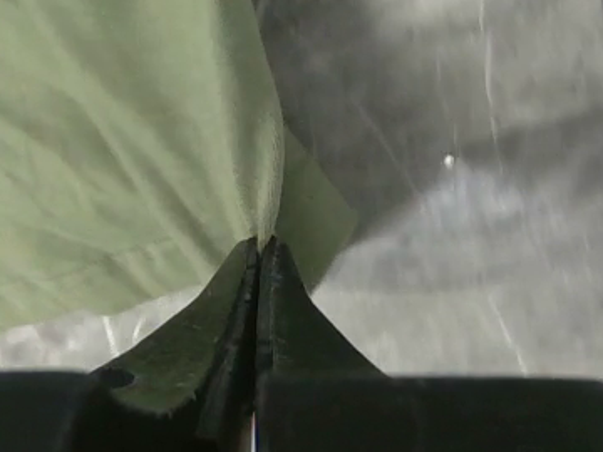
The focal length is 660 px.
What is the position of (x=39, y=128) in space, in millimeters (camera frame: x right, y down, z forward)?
(-88, -33, 217)

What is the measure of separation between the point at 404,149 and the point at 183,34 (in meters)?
0.066

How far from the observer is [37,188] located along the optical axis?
9.11 inches

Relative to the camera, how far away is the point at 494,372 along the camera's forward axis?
19.4 cm

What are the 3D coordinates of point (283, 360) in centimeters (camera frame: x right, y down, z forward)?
(-0.2, 1.6, 8.2)

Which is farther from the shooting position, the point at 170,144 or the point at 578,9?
the point at 170,144

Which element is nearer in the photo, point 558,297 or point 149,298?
point 558,297

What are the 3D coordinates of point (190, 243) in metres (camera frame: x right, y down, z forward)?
(-0.034, 0.005, 0.202)

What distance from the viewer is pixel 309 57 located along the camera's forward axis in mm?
172

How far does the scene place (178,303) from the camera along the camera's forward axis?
236 millimetres

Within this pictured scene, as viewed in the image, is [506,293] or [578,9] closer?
[578,9]

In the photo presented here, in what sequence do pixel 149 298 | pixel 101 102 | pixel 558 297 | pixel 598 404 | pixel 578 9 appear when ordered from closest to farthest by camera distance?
pixel 598 404
pixel 578 9
pixel 558 297
pixel 101 102
pixel 149 298

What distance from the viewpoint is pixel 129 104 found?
0.189m

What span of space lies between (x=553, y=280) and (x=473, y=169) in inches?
1.41

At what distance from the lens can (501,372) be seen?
0.193 metres

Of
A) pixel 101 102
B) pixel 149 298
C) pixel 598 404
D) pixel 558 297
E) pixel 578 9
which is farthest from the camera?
pixel 149 298

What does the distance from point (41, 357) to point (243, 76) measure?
20.5 cm

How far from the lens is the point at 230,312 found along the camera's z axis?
0.101 metres

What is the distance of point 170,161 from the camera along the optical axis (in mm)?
191

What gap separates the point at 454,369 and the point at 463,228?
48 mm

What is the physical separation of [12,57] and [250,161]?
10.8 centimetres

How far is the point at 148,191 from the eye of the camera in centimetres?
19.9

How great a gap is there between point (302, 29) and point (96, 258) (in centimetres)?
11.8
